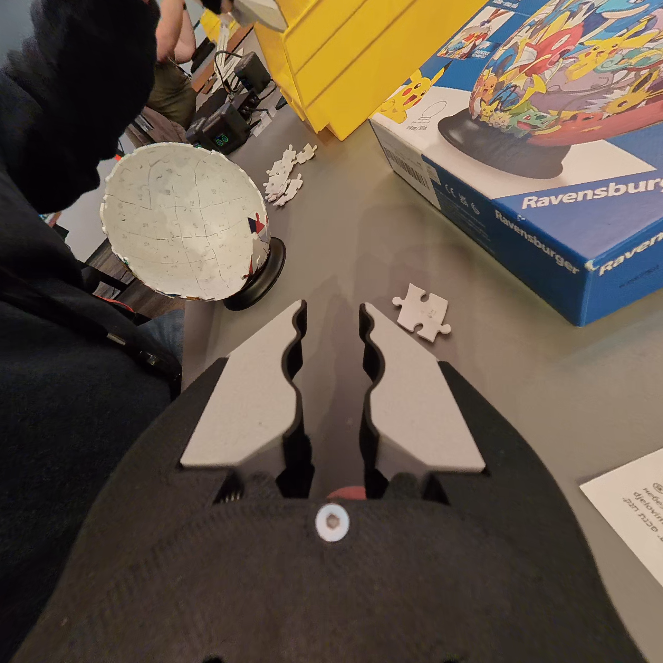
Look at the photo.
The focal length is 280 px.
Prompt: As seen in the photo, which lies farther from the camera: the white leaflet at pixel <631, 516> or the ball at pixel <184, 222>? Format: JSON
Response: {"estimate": "ball"}

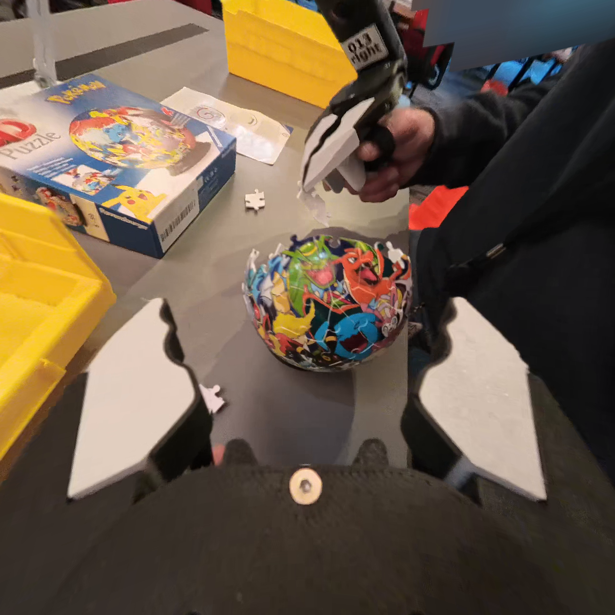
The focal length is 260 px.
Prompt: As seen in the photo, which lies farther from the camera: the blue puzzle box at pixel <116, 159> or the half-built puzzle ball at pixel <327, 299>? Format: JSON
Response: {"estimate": "blue puzzle box"}

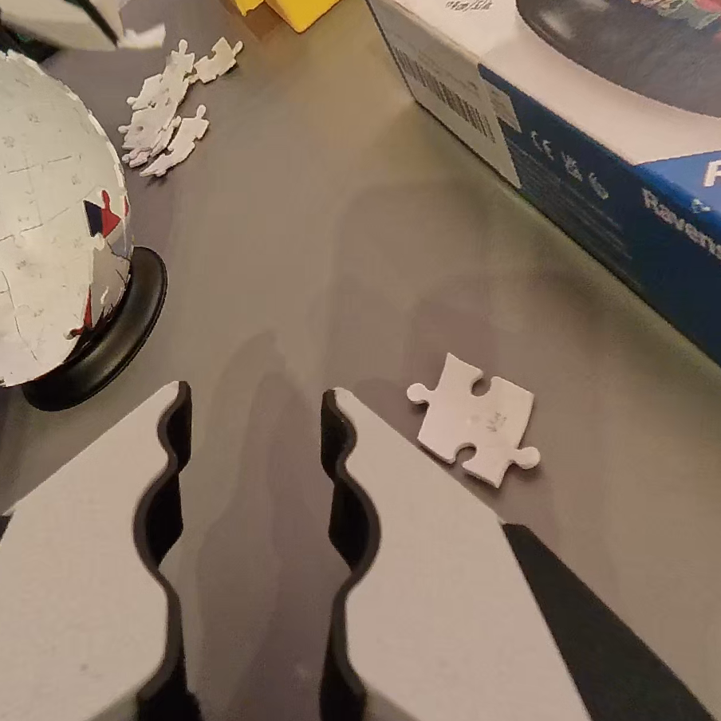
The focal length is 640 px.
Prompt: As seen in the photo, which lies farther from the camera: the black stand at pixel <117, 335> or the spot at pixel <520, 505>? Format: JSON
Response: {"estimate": "black stand at pixel <117, 335>"}

